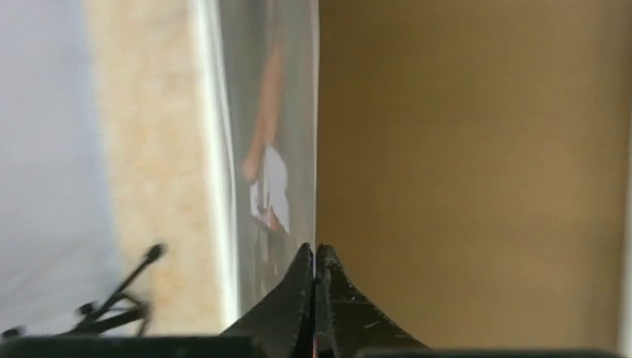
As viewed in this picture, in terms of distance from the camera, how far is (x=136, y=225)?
1.834 ft

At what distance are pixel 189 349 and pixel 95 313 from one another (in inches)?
22.05

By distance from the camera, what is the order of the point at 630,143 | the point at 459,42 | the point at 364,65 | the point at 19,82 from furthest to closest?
the point at 19,82
the point at 364,65
the point at 459,42
the point at 630,143

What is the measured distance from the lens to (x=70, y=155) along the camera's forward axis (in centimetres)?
57.4

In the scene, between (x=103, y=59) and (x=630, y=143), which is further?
(x=103, y=59)

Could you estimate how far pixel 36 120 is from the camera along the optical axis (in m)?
0.544

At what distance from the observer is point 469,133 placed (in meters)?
0.281

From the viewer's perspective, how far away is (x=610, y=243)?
0.792ft

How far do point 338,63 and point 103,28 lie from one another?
1.103 ft

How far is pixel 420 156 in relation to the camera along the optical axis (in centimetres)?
30.4

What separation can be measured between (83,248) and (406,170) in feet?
1.518

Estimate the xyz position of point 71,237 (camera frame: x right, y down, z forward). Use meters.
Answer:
(-0.305, 0.073, 0.581)

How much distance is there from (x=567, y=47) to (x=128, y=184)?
476 mm

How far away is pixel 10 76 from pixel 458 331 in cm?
52.8

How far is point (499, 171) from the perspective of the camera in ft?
0.896

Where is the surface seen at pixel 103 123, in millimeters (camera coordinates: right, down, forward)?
(-257, -67, 570)

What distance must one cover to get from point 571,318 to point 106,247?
21.61 inches

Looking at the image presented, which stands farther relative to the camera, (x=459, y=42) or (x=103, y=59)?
(x=103, y=59)

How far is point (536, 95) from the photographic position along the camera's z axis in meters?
0.254

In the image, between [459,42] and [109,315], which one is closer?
[459,42]

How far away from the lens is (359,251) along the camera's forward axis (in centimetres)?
34.7

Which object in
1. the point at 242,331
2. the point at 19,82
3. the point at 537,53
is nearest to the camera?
the point at 242,331

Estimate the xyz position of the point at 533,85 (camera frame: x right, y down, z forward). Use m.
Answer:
(0.118, -0.050, 0.254)
